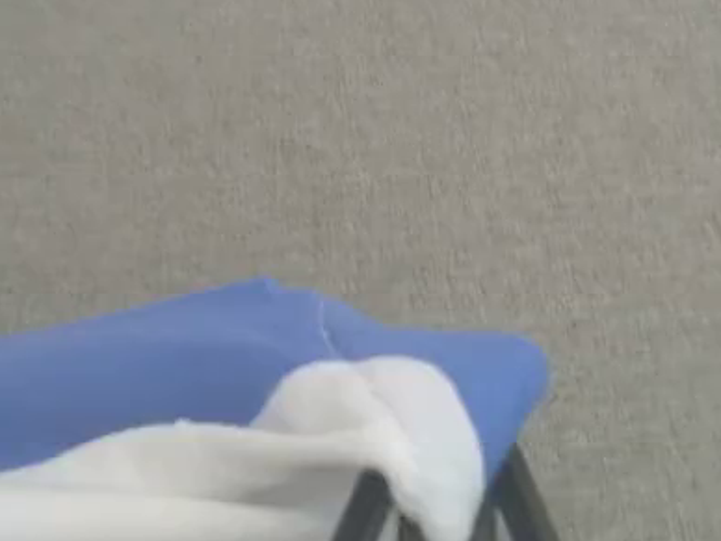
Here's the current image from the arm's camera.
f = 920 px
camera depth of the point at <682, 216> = 22.2 cm
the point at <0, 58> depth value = 28.4 cm
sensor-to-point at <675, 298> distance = 21.0 cm
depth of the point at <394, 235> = 22.8 cm
